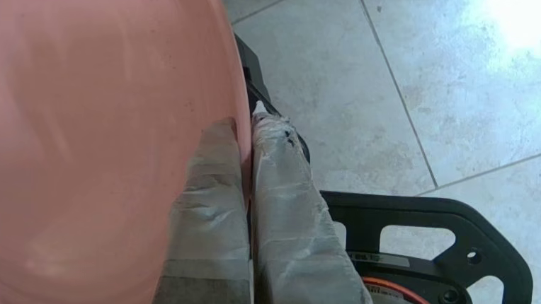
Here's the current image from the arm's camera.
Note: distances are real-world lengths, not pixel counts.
- est. distance the spot at pixel x=387, y=62 to the spot at pixel x=425, y=126: 100 mm.
- sensor-to-spot at pixel x=481, y=141 distance: 635 mm.
- point-to-point distance the spot at pixel x=481, y=141–the spot at pixel x=390, y=92: 131 mm.
- the spot at pixel x=387, y=62 z distance from camera: 629 mm.
- distance from camera to the spot at pixel x=532, y=192: 640 mm.
- range to the spot at pixel x=338, y=62: 639 mm.
- the spot at pixel x=425, y=126 range from camera: 642 mm.
- the spot at pixel x=390, y=92 z-depth: 639 mm.
